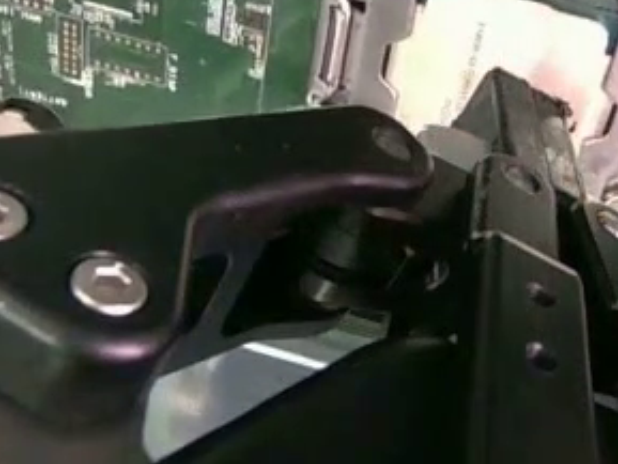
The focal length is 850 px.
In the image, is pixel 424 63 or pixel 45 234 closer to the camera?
pixel 45 234

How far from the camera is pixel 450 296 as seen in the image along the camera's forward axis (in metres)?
0.097

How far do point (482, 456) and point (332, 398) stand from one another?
0.054 feet

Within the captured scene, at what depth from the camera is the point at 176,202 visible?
86 mm

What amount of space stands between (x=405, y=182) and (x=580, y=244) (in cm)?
2.9

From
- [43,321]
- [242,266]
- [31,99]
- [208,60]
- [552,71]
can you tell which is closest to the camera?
[43,321]

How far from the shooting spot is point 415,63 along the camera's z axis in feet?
0.596

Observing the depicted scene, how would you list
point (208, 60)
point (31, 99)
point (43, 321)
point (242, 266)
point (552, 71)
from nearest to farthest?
point (43, 321)
point (242, 266)
point (552, 71)
point (208, 60)
point (31, 99)

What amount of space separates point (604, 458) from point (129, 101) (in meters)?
0.164

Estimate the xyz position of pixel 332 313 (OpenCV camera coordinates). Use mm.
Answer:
(3, 10, 110)

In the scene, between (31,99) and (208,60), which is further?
(31,99)

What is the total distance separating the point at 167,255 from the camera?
0.079 m

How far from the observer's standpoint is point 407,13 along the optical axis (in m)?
0.176

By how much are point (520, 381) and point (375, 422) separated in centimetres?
1.4

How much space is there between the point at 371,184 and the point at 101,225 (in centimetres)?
3.5

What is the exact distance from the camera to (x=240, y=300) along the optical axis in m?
0.104

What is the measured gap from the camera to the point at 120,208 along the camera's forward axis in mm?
82

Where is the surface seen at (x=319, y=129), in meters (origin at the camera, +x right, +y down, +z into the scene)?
(0.002, -0.013, 0.106)

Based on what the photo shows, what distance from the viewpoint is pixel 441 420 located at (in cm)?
8.0

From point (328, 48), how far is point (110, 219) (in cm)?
11.6

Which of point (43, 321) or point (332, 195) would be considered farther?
point (332, 195)

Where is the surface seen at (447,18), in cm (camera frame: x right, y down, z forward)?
(2.9, -4.5, 17.4)

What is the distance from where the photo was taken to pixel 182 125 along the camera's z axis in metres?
0.096
